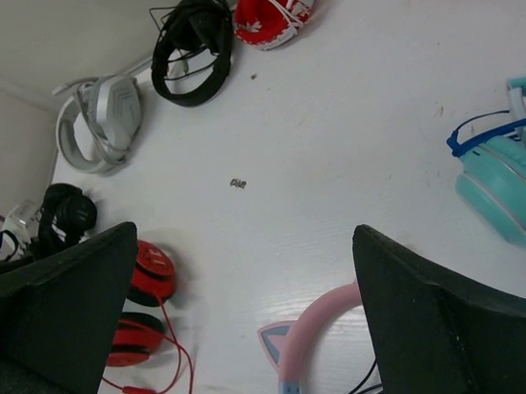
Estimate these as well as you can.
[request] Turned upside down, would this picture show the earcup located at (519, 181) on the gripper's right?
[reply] no
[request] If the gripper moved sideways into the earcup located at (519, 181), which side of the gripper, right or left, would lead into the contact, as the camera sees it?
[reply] right
